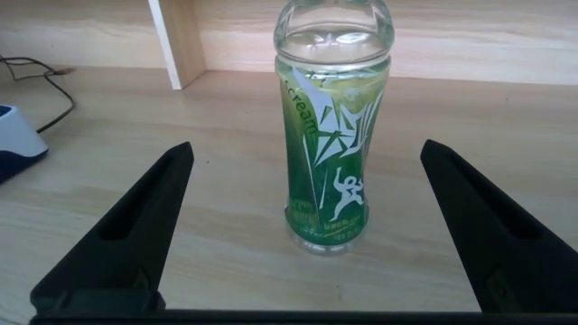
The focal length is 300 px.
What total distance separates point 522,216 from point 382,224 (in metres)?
0.19

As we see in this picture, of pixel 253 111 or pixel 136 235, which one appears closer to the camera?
pixel 136 235

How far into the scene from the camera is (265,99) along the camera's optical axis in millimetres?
484

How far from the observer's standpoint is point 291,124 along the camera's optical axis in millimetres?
178

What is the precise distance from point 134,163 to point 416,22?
456mm

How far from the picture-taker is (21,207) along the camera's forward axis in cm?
31.4

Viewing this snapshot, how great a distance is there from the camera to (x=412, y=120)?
402mm

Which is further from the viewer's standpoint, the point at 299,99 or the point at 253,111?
the point at 253,111

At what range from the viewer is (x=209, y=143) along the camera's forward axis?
0.39 m

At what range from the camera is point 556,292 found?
63 mm

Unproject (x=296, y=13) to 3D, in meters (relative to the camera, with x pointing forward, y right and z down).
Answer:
(0.144, 0.005, -0.073)

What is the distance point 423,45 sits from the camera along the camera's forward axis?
475 mm

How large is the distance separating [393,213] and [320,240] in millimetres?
88

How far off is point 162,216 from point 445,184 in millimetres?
94

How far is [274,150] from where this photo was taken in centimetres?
36.9

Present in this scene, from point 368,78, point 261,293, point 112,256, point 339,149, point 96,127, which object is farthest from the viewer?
point 96,127

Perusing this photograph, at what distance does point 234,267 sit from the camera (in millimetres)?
241

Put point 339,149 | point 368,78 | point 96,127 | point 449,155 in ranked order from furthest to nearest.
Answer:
point 96,127, point 339,149, point 368,78, point 449,155

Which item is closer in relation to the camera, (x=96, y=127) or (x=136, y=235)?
(x=136, y=235)

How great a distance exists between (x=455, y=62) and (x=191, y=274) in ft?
1.62

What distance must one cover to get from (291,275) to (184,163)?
15.5cm

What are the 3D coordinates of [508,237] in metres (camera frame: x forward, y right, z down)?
(0.075, 0.057, 0.019)

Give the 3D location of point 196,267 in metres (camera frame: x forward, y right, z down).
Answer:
(0.243, -0.075, 0.087)
